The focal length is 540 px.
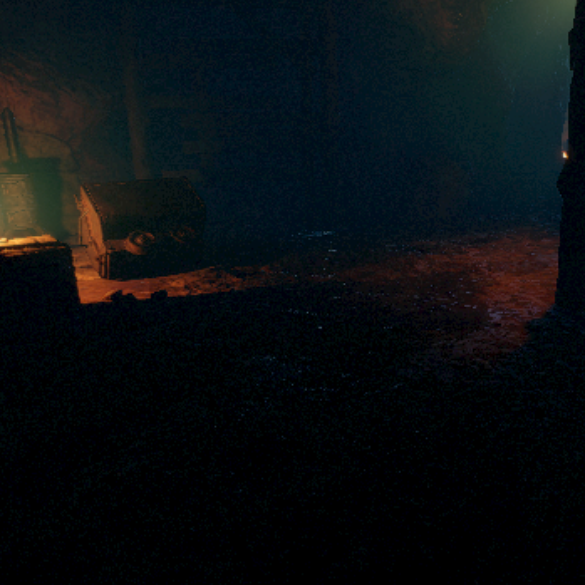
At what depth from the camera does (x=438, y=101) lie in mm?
12011

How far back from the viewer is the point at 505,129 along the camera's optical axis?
12.9 m

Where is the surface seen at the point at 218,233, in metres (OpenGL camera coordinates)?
(-1.26, 1.10, -10.10)

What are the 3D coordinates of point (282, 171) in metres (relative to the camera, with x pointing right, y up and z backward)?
(-0.13, 2.39, -10.58)

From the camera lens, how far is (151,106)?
10.2m

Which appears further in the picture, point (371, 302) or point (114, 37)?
point (114, 37)

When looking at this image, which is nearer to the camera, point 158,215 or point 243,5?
point 158,215

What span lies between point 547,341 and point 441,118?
8615 mm

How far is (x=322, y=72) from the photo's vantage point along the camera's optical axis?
32.2 feet

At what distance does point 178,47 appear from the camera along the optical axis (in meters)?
9.92

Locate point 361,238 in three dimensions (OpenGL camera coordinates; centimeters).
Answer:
(129, 99, -958)

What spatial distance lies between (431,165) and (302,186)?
282 cm

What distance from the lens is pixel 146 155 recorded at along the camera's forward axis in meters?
10.2

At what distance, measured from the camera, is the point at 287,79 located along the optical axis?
1147 cm

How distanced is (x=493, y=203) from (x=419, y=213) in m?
3.48

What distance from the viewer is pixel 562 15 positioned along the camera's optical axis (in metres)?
13.1

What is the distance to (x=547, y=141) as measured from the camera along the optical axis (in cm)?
1426

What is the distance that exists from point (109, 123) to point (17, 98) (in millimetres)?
1663

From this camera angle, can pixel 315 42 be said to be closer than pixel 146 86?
Yes

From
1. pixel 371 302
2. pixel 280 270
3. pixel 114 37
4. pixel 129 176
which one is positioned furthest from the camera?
pixel 129 176

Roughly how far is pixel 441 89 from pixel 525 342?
8711 millimetres

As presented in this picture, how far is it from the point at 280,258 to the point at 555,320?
4.18m

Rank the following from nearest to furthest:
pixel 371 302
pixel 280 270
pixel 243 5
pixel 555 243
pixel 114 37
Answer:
pixel 371 302
pixel 280 270
pixel 555 243
pixel 243 5
pixel 114 37
